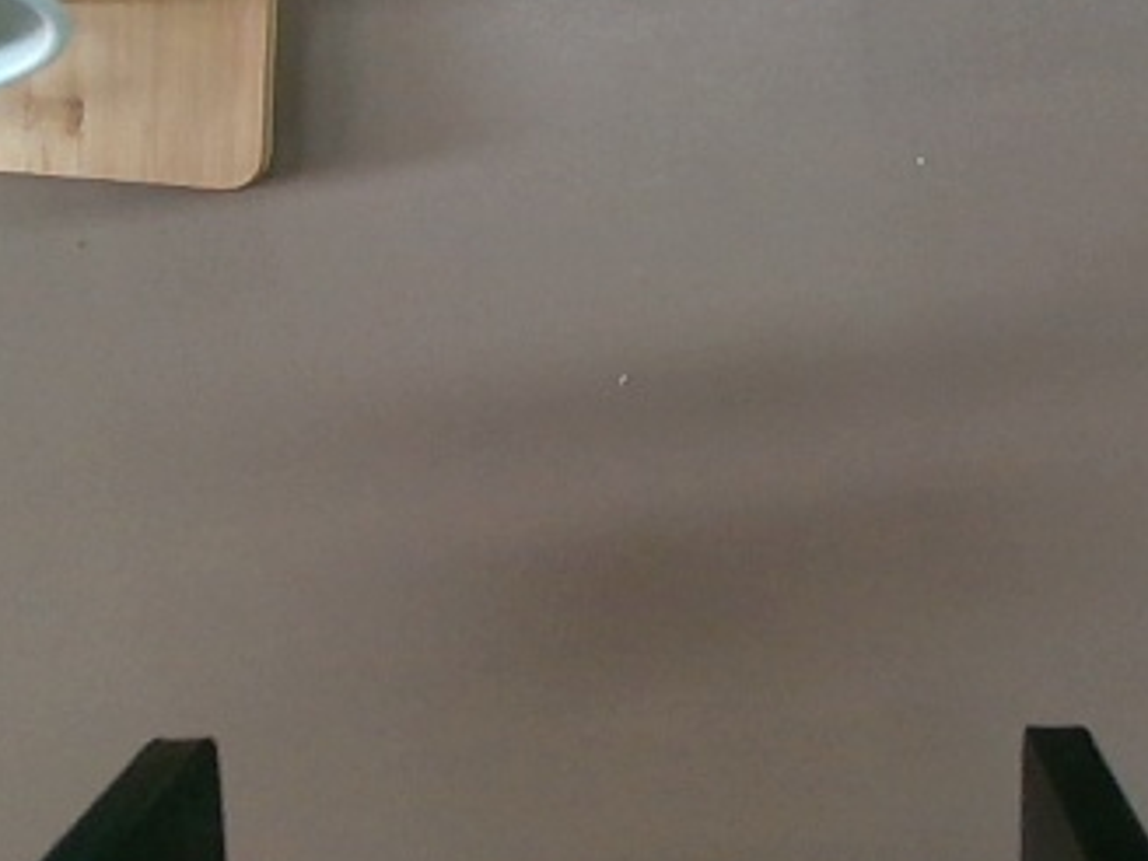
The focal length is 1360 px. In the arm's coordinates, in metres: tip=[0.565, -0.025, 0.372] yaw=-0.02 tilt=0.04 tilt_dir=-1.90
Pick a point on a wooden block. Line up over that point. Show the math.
Wooden block: at (159, 92)
Going straight down, the gripper lands at: (705, 283)
Gap right in the image ≈ -0.210 m
Gap up in the image ≈ 0.079 m
Image right, in the arm's axes = (cos(yaw), sin(yaw)) = (cos(-0.02), sin(-0.02)) = (1.000, -0.020)
Image up, in the arm's axes = (-sin(yaw), cos(yaw)) = (0.020, 1.000)
Move = gap right * image right + gap up * image up = -0.210 * (1.000, -0.020) + 0.079 * (0.020, 1.000) = (-0.208, 0.083) m
Target = tip + move = (0.565, -0.025) + (-0.208, 0.083) = (0.357, 0.058) m
Distance to move = sqrt((-0.208)^2 + 0.083^2) = 0.224 m
Lined up to begin with (within 0.02 m)? 0.224 >= 0.02, so no
